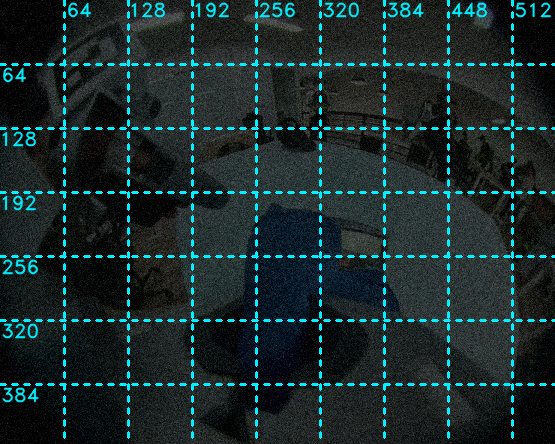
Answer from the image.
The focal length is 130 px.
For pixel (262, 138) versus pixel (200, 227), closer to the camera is pixel (200, 227).
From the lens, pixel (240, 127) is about 2.68 metres away.
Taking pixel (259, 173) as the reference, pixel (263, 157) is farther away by 0.13 metres.
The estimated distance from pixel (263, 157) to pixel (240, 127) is 3.12 metres.
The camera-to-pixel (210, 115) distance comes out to 2.15 metres.
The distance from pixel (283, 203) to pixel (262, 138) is 3.19 metres.
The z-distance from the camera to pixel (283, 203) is 0.26 metres.
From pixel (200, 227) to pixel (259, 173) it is 0.25 metres.
